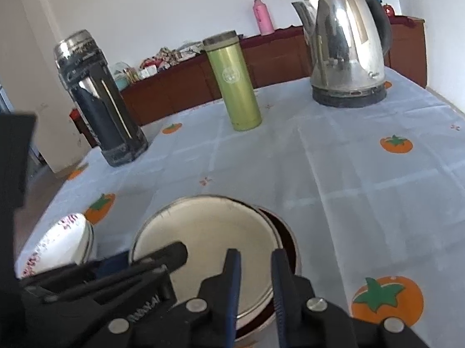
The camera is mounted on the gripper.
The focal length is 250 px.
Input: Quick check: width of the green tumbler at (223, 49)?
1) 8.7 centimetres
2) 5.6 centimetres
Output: 2) 5.6 centimetres
